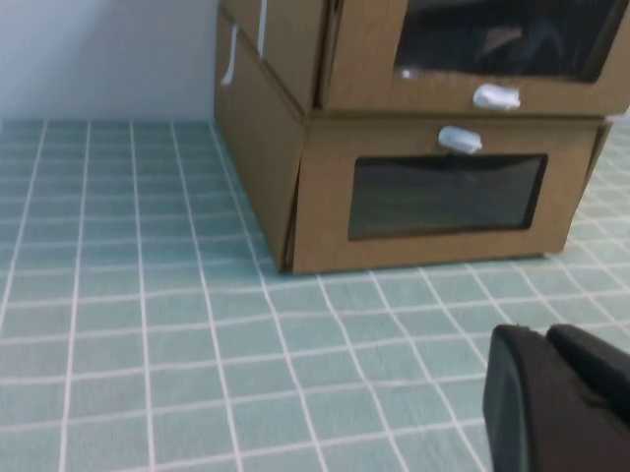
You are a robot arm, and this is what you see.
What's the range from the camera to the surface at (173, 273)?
0.479 metres.
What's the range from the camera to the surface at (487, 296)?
0.505 metres.
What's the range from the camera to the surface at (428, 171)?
0.482 metres.
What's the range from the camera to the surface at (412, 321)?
0.465 metres.
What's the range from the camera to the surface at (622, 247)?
0.606 metres.
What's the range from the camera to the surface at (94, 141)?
0.662 metres.
